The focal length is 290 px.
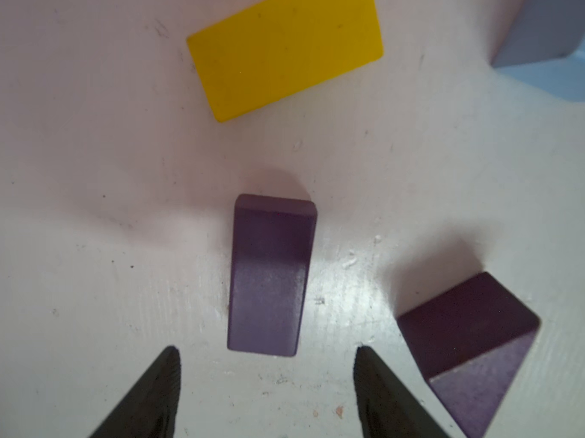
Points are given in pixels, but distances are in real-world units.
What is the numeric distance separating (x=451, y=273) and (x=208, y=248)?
102mm

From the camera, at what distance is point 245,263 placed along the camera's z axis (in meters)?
0.11

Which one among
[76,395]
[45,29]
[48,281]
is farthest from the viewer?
[76,395]

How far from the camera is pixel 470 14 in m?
0.09

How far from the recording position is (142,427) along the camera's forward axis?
69mm

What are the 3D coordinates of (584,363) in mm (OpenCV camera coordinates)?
(129, 60, 144)

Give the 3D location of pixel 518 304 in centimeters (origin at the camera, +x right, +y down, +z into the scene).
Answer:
(7.7, 2.7, 10.8)

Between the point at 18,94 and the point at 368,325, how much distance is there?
16.6cm

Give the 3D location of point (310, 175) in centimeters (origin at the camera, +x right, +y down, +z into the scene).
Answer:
(0.6, -1.6, 11.0)

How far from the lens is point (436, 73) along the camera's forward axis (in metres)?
0.10

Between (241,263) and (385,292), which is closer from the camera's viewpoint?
(241,263)

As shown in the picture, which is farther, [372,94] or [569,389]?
[569,389]

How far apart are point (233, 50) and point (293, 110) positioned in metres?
0.03

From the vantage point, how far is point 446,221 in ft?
0.39

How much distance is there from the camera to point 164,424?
8.3cm

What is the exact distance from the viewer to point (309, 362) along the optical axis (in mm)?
143

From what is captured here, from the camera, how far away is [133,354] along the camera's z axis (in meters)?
0.14

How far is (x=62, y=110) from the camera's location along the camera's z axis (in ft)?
0.32

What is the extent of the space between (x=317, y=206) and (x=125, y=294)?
0.10m

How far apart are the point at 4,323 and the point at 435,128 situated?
209 mm

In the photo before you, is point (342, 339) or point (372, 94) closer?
point (372, 94)

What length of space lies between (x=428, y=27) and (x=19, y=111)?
14.8 cm

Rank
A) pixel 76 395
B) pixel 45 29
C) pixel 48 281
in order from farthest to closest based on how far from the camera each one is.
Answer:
pixel 76 395 → pixel 48 281 → pixel 45 29
